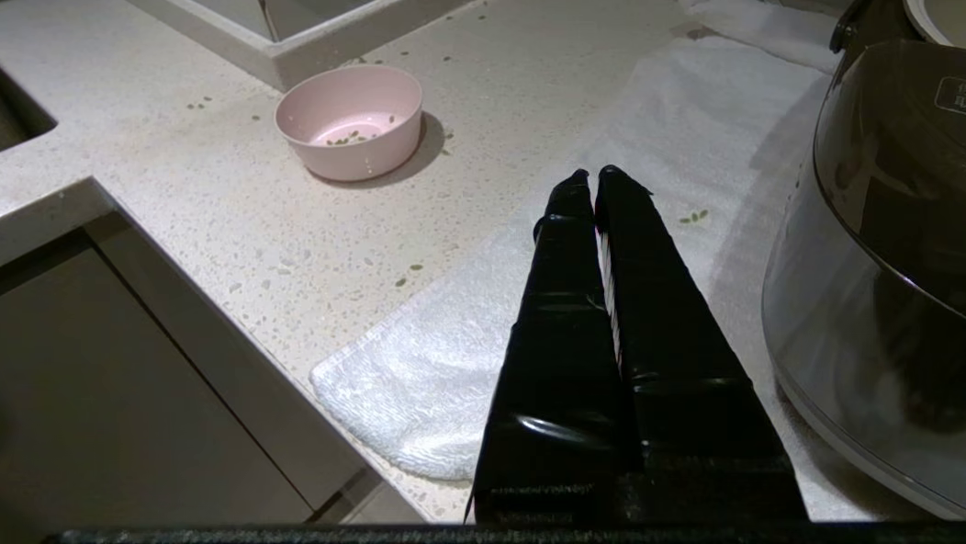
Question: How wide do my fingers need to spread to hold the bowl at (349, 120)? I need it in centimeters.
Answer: 11.8

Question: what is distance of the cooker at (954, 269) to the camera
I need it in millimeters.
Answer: 178

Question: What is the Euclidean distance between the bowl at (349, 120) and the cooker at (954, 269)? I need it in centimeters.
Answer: 48.3

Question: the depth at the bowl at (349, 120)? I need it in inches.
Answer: 21.0

